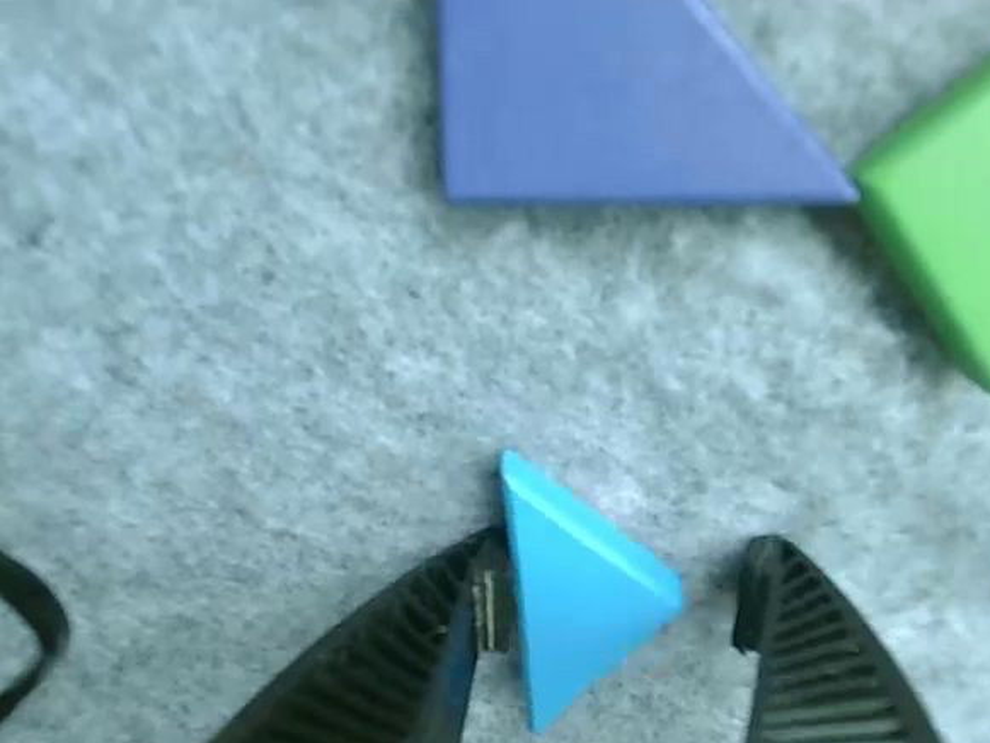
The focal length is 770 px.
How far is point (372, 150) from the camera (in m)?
0.091
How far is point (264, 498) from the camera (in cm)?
11.2
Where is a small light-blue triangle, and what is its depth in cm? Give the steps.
Position in the image: (578, 597)
Opposite edges: (516, 592), (673, 574)
Size in pixels = sqrt((673 - 516)^2 + (592 - 574)^2) = 158 px
Physical size: about 2.4 cm
Depth = focal length * physical size / size in pixels = 770 * 2.4 / 158 = 11.7 cm
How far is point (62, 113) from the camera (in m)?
0.089
